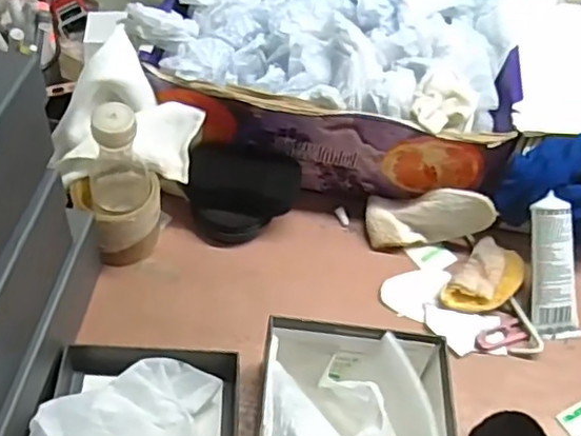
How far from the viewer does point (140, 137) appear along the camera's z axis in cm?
64.8

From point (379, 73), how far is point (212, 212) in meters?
0.234

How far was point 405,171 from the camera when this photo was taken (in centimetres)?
70.7

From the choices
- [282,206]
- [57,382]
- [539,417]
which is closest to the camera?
[57,382]

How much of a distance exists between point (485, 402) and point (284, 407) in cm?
22.1

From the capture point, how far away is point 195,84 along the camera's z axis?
0.652 meters

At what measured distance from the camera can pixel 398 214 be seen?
28.21 inches

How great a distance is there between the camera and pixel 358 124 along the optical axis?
663mm

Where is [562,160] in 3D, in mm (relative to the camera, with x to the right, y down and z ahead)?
(276, -58, 674)

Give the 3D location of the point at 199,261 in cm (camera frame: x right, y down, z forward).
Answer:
(-10.1, 4.8, 69.3)

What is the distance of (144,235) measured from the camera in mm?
655

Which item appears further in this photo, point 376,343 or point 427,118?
point 427,118

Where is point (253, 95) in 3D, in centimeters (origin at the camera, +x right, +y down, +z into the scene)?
(-3.9, -12.5, 64.9)

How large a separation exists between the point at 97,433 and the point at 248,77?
1.355ft

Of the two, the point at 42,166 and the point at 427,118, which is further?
the point at 427,118

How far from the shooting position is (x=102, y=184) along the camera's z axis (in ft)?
2.071

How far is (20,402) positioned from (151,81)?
0.345 m

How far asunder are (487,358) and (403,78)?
11.90 inches

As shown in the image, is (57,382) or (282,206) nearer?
(57,382)

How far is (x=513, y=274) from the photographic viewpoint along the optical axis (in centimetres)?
69.5

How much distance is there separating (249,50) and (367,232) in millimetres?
244

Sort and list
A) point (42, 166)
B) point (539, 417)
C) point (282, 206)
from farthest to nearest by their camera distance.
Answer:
1. point (282, 206)
2. point (539, 417)
3. point (42, 166)

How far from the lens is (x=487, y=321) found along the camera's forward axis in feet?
2.215
